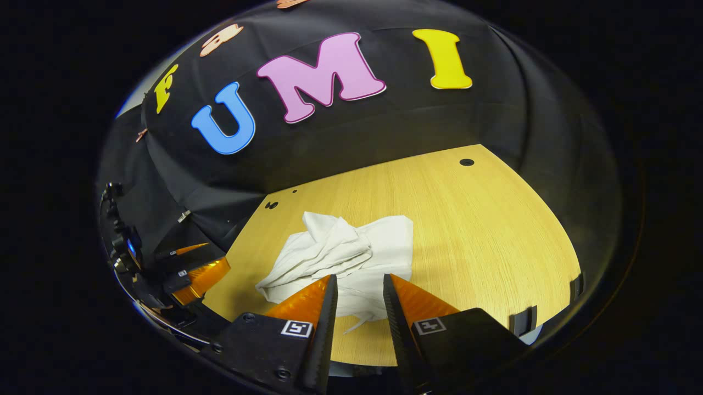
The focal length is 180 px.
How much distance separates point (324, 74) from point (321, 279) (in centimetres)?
62.3

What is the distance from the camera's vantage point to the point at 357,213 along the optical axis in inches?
21.16

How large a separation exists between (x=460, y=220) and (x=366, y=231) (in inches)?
9.63

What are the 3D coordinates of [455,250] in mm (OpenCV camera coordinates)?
(222, 120, 320)

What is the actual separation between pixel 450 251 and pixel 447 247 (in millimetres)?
14

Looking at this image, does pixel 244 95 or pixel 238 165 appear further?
pixel 238 165

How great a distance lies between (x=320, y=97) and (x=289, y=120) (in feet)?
0.489

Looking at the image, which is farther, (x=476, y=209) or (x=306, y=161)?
(x=306, y=161)

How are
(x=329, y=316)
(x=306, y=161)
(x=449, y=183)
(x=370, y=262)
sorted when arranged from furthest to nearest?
(x=306, y=161) → (x=449, y=183) → (x=370, y=262) → (x=329, y=316)

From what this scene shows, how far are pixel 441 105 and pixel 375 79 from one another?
26.4cm

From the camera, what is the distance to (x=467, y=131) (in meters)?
0.569

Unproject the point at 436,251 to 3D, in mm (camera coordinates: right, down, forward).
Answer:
(183, 123, 340)

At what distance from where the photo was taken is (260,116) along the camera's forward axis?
1.721ft

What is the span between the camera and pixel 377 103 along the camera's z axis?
51.1 centimetres

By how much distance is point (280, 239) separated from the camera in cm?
55.4

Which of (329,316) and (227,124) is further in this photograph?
(227,124)

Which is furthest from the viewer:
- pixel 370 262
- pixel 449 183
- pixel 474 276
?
pixel 449 183

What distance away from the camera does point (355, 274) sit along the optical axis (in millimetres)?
350

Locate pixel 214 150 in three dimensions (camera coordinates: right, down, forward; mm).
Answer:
(-634, -267, 592)

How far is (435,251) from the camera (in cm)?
34.0

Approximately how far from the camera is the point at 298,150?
656 mm

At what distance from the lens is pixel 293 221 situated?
0.615m

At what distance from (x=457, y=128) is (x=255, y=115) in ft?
2.614
